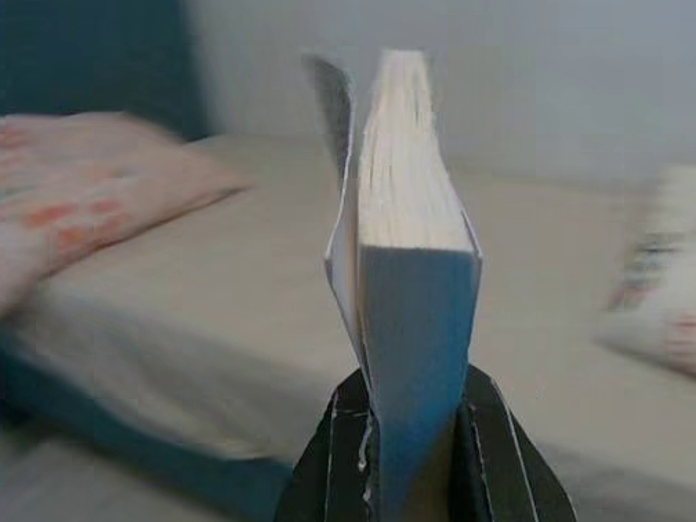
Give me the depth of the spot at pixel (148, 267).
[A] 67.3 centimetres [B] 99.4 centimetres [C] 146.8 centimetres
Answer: B
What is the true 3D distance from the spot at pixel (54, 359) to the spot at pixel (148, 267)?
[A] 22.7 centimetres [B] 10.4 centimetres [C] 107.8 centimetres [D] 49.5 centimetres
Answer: A
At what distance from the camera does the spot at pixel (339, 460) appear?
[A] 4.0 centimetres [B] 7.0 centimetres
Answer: B
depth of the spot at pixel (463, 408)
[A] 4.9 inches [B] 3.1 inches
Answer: B
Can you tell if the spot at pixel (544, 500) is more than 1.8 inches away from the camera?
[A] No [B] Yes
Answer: B
